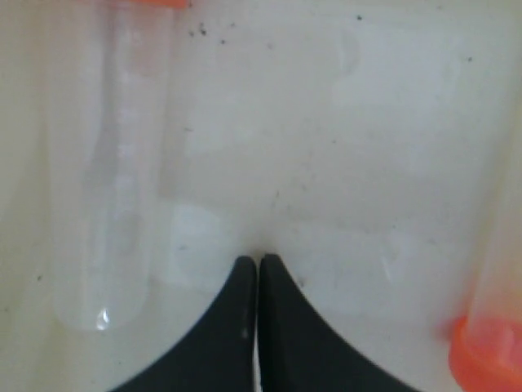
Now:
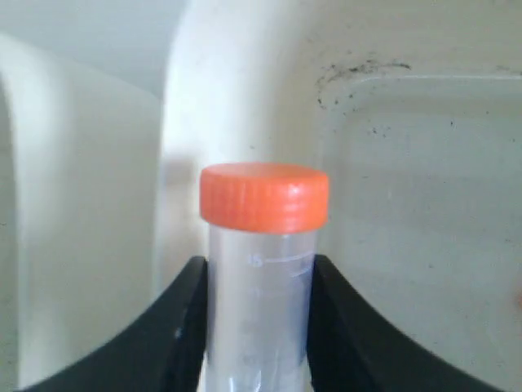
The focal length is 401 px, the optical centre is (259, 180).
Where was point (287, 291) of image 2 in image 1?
moved
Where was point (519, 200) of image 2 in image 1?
[475, 182]
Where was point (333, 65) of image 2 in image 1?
out of view
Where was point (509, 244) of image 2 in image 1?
[446, 255]
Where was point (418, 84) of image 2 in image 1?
out of view
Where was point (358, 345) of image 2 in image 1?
on the gripper
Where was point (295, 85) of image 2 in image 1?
out of view
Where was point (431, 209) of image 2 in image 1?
[321, 196]
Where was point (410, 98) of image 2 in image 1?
out of view
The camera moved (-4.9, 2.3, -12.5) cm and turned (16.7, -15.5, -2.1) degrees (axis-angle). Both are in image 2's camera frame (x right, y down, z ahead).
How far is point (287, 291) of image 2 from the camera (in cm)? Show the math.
Same point in image 1: it moved, so can't triangulate
Estimated depth: about 9.2 cm
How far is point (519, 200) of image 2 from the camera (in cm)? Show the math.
Same point in image 1: (475, 182)
Lens distortion: small
Corrected for the turn = (475, 182) rotated by (-16.7, 15.5, 2.1) degrees = (660, 331)
Shift in x = 660 - 519 = 141 px
Pixels from centre = 660 - 259 = 401 px
Depth = (focal length * move right - pixels from centre * move ahead) / shift = (401 * (-4.9) - 401 * (-12.5)) / 141 = (-1964.9 - (-5012.5)) / 141 = 3047.6 / 141 = 21.6 cm
